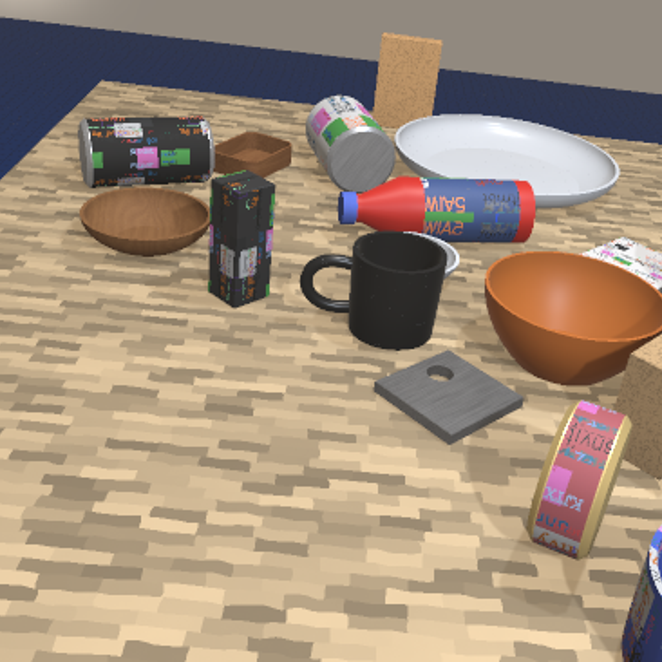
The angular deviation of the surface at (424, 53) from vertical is 0°.
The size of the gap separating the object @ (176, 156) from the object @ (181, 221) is 4.7 cm.
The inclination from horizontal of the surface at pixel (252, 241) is 90°.
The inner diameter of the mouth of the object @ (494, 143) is 24.8 cm.
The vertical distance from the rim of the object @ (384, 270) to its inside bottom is 5.9 cm.
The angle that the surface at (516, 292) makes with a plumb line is 28°.
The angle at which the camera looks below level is 31°.
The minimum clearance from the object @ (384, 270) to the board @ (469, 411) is 2.3 cm.
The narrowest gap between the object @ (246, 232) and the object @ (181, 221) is 4.7 cm.
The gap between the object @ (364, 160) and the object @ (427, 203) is 7.3 cm.
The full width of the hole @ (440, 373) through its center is 2.0 cm.
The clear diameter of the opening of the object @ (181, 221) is 10.4 cm.
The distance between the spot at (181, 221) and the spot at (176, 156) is 9.1 cm.
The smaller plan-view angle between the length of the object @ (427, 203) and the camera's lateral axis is 9°.
